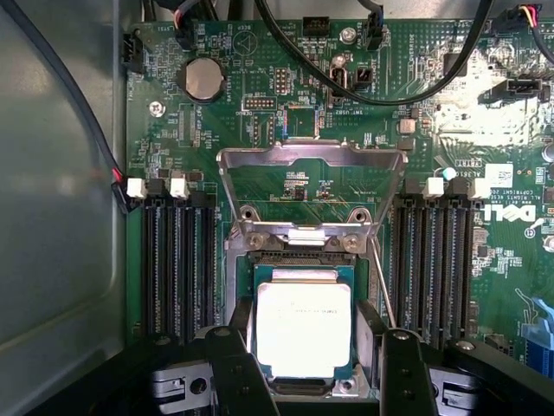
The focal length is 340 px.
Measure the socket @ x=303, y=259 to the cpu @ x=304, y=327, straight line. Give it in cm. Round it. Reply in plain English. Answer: Taking depth into account, the socket @ x=303, y=259 and the cpu @ x=304, y=327 are 4 cm apart.
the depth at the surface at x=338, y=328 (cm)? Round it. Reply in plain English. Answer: Seen from the camera, the surface at x=338, y=328 lies at a depth of 14 cm.
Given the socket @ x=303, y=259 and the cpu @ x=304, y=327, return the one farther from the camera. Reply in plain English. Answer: Checking the socket @ x=303, y=259 against the cpu @ x=304, y=327, the farther from the camera turns out to be the socket.
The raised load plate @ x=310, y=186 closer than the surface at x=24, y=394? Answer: no
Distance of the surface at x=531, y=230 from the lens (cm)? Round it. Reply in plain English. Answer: The distance between the lens and the surface at x=531, y=230 is 16 cm.
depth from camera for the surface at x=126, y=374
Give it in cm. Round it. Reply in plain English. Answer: The range from the camera to the surface at x=126, y=374 is 8 cm.
